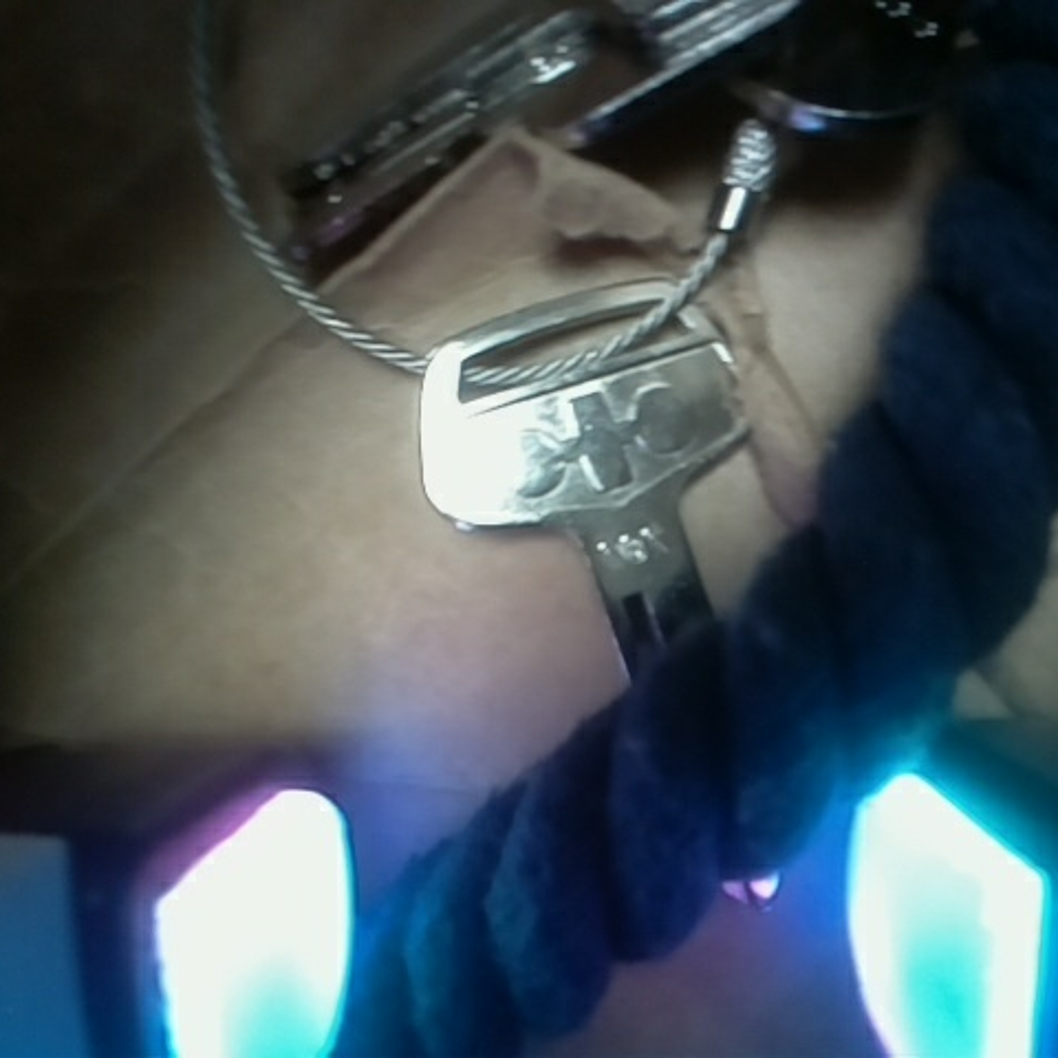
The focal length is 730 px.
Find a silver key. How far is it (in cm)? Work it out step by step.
Position in the image: (594, 457)
Opposite edges: (534, 526), (708, 318)
Size in the image = √((708 − 534)² + (526 − 318)²) = 271 px
True size ≈ 2.4 cm
Depth = focal length × true size / size in the image = 730 × 2.4 / 271 = 6.5 cm
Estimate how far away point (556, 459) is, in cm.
6.4
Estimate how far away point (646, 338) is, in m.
0.064
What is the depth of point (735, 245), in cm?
6.4
